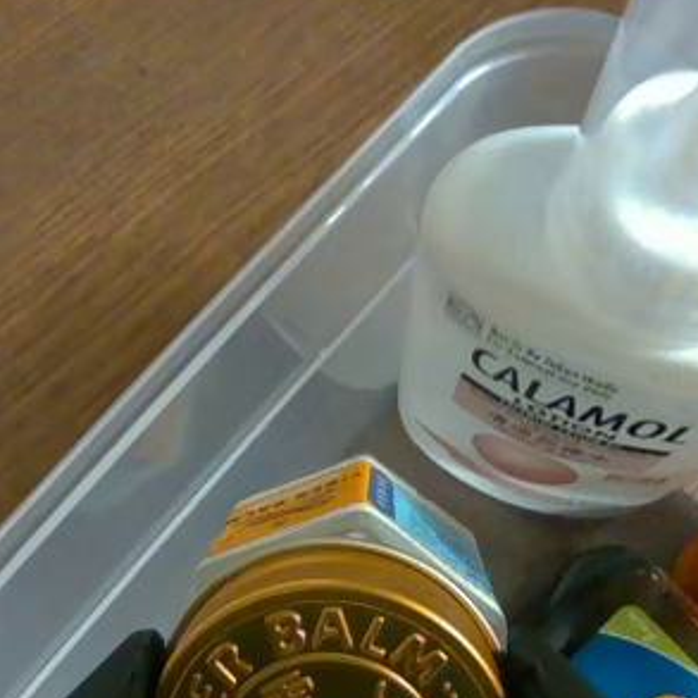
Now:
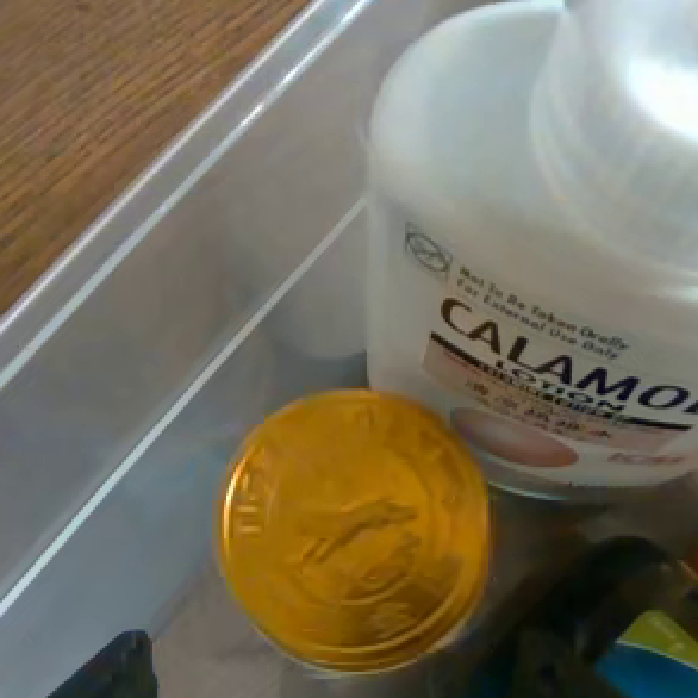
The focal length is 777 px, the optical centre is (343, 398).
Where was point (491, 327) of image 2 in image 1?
[512, 372]
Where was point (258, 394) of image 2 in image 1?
[299, 418]
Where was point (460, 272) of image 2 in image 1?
[490, 330]
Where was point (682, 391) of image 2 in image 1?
[661, 425]
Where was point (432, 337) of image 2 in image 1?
[462, 377]
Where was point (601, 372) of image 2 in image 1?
[597, 409]
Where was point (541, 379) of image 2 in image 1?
[551, 413]
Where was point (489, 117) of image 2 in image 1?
[515, 220]
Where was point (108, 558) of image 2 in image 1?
[167, 559]
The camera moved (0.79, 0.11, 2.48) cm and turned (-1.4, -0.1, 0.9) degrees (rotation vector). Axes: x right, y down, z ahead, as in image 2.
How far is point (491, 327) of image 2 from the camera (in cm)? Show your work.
Match in image 1: (512, 372)
Lens distortion: small
Without the rotation = (512, 372) rotated by (1.4, 0.1, -0.9) degrees = (513, 350)
Parallax in y = 350 − 327 = 23 px
Pixels from centre = 350 − 398 = -48 px
Depth = (focal length × move down − pixels from centre × move ahead) ÷ parallax = (777 × 0.11 − (-48) × 2.48) ÷ 23 = (85.47 − (-119.04)) ÷ 23 = 204.51 ÷ 23 = 8.9 cm
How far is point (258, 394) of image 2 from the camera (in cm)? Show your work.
Match in image 1: (299, 418)
Lens distortion: small
Without the rotation = (299, 418) rotated by (1.4, 0.1, -0.9) degrees = (301, 400)
Parallax in x = 301 − 258 = 43 px
Pixels from centre = 301 − 343 = -42 px
Depth = (focal length × move right − pixels from centre × move ahead) ÷ parallax = (777 × 0.79 − (-42) × 2.48) ÷ 43 = (613.83 − (-104.16)) ÷ 43 = 717.99 ÷ 43 = 16.7 cm
